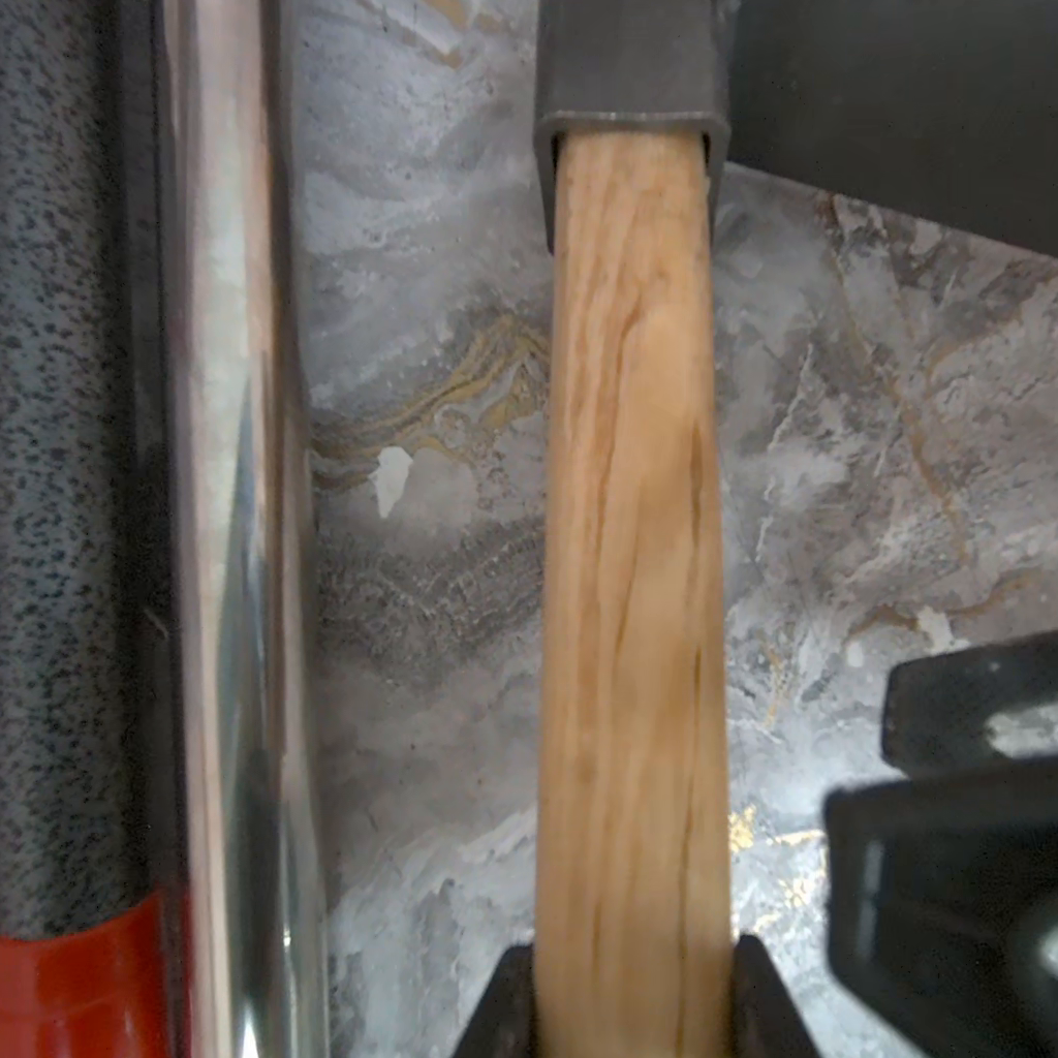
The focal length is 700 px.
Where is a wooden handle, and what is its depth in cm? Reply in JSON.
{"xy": [631, 954], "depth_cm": 7.9}
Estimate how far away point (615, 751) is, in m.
0.08
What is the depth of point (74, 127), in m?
0.10
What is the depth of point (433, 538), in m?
0.14
